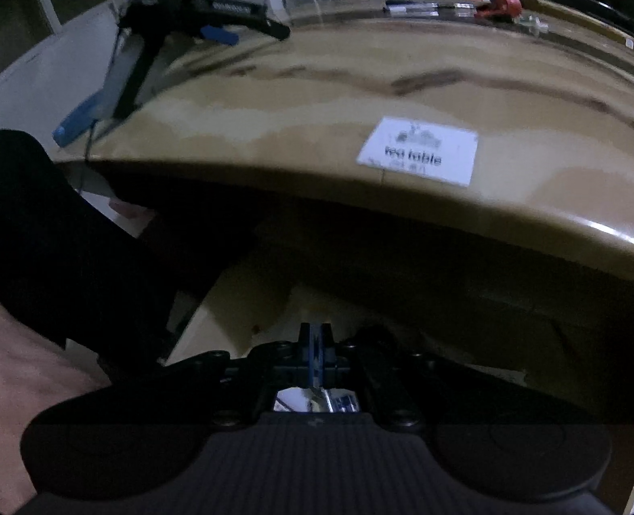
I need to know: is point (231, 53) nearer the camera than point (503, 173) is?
No
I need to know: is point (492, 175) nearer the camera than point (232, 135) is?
Yes
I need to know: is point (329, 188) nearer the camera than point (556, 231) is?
No
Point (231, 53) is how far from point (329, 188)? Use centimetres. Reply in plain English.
About 32.5 centimeters.
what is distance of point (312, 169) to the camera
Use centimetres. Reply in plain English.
Estimated at 11.3 centimeters.
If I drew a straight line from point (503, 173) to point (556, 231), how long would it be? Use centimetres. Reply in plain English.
It comes to 2.8 centimeters.
